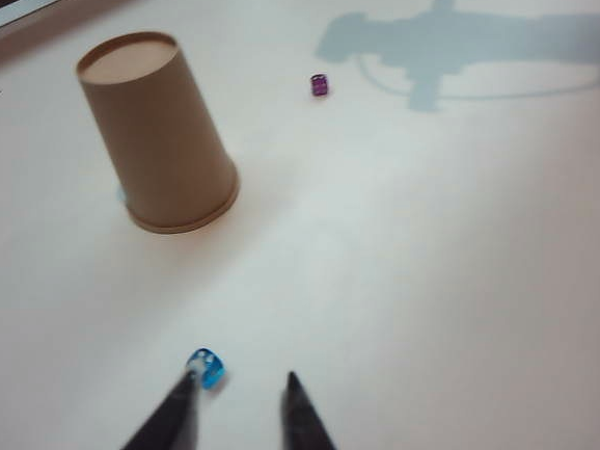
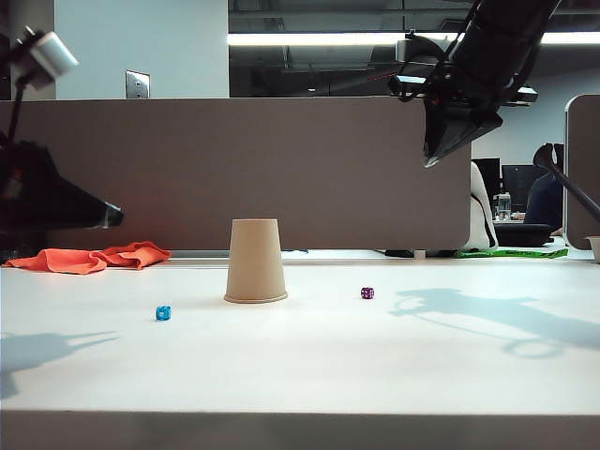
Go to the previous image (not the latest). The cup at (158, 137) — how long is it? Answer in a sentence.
Along its longest axis, the cup at (158, 137) measures 11.3 centimetres.
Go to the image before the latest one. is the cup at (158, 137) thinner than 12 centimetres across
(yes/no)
Yes
